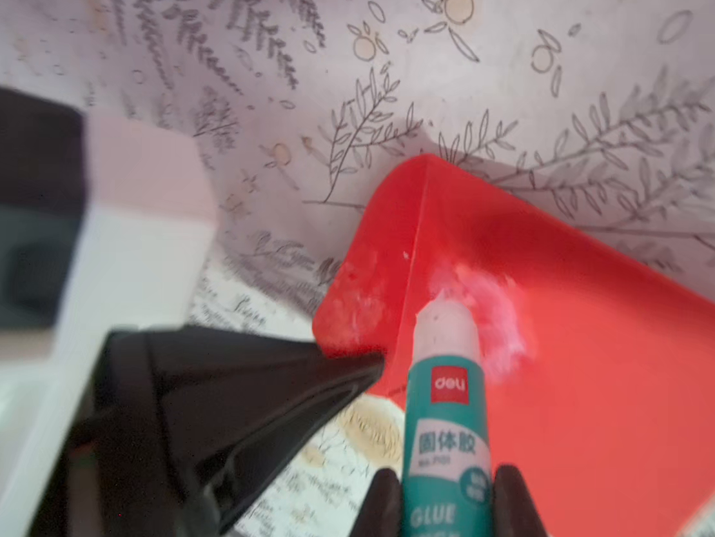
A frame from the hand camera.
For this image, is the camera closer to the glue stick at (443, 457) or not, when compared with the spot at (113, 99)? Yes.
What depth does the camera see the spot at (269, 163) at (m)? Somewhere near 0.171 m.
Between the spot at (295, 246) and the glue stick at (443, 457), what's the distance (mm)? Straight line: 116 mm.
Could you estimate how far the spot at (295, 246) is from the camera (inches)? I'd say 7.2 in.
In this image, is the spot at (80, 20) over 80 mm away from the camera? Yes.
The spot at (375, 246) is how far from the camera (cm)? 15.5 cm.
